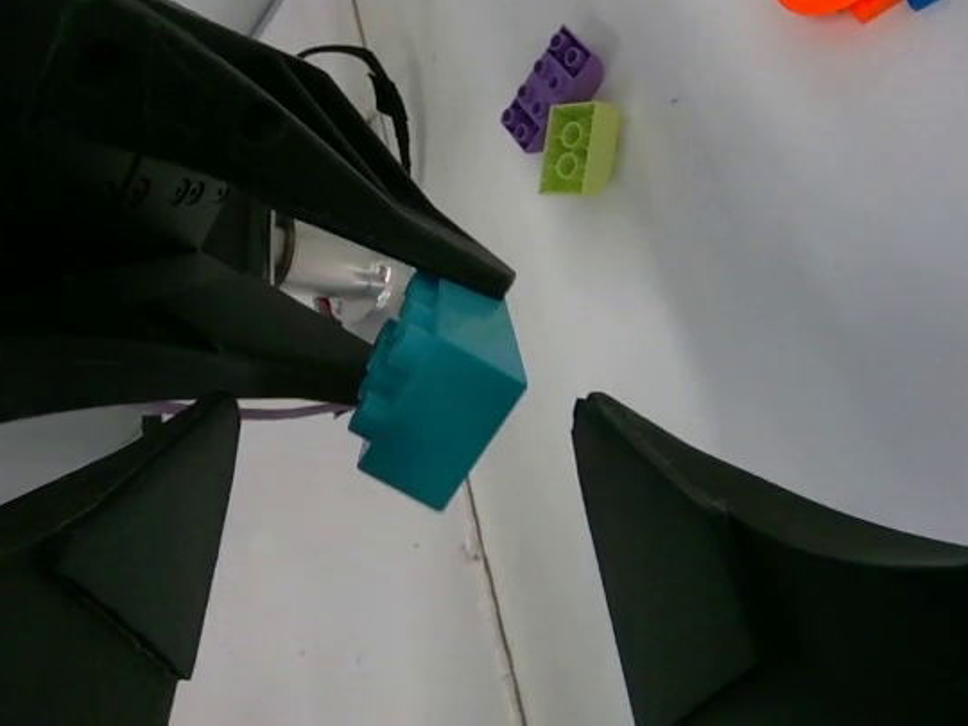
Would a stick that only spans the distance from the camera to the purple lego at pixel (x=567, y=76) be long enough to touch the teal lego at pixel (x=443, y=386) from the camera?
Yes.

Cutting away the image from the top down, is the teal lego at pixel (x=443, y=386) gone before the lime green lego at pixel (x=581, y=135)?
No.

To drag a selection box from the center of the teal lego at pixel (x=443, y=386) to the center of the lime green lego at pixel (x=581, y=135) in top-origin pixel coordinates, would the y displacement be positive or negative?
Negative.

